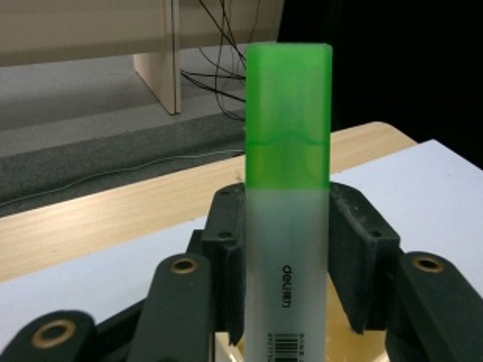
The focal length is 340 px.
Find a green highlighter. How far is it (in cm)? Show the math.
Position in the image: (290, 66)
Edge pixels: (246, 208), (327, 209)
Apparent size = √((327 - 246)² + (209 - 208)²) = 81 px
Real size ≈ 2.1 cm
Distance = focal length · real size / apparent size = 340 · 2.1 / 81 = 8.8 cm
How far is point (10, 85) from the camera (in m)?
1.777
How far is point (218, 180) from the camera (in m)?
0.427
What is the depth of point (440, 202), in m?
0.410
